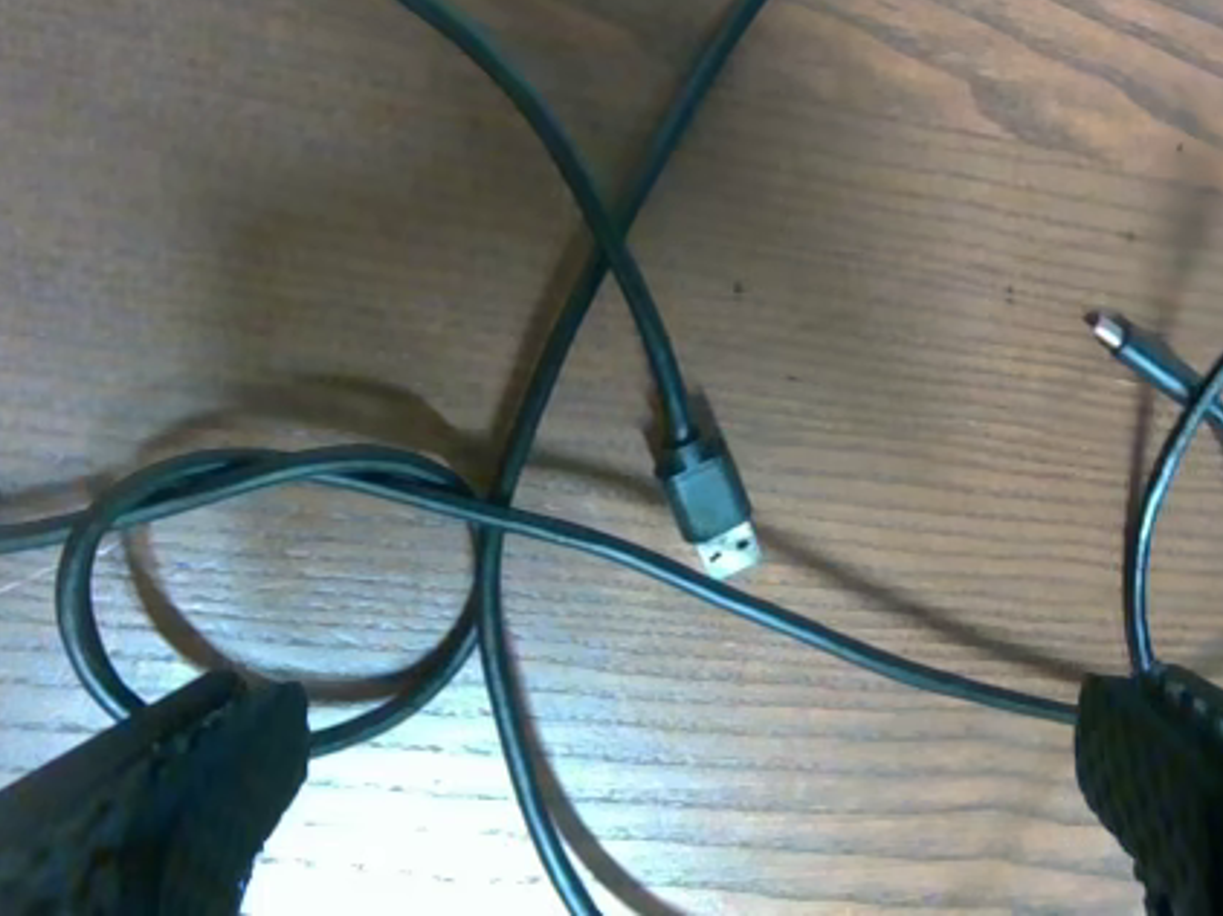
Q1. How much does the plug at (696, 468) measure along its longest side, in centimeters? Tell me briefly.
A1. around 2.9 cm

